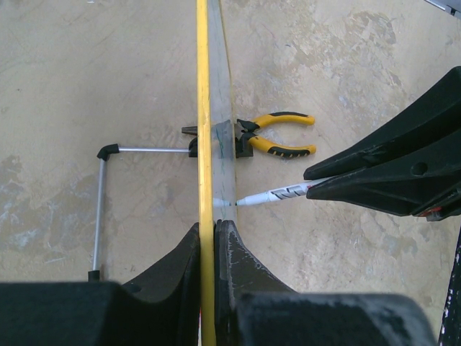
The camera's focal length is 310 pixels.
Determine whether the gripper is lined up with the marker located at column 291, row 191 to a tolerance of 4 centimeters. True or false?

False.

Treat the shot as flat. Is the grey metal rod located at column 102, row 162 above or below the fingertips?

The grey metal rod located at column 102, row 162 appears above the fingertips in the shot.

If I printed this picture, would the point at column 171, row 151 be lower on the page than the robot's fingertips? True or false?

False.

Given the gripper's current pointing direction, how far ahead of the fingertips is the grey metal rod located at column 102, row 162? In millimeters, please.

158 millimeters ahead.

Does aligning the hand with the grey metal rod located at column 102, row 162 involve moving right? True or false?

False.

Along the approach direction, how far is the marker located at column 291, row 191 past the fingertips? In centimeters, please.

7.4 centimeters in the pointing direction.

